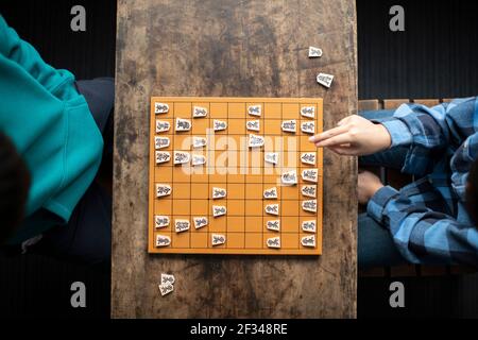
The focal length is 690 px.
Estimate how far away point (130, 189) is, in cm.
151.3
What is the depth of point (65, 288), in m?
2.110
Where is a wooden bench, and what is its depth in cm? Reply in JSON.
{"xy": [398, 184], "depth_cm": 171.0}
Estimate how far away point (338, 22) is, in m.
1.518
